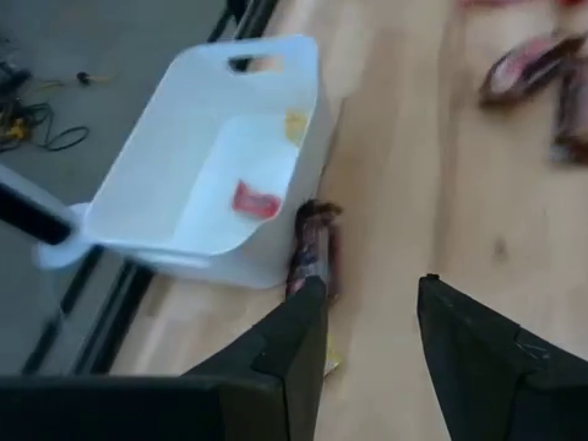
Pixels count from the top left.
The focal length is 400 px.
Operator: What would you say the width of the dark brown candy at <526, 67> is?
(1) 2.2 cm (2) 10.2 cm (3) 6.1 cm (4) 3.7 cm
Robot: (4)
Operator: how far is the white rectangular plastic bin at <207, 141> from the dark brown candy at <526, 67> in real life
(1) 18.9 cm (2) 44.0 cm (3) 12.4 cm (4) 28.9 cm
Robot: (4)
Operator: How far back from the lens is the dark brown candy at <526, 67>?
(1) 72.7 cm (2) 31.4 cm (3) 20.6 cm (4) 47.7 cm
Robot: (2)
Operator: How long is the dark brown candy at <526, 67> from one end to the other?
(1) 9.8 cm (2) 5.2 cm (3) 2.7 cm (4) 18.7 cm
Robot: (1)
